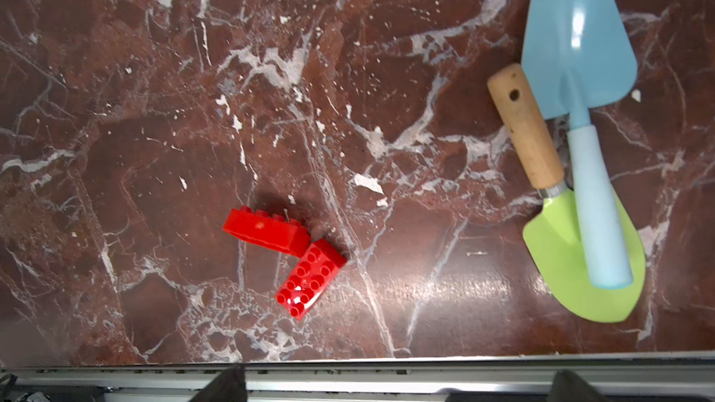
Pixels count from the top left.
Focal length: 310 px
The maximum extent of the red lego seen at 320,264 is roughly 67 millimetres.
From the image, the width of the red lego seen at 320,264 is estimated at 31 millimetres.
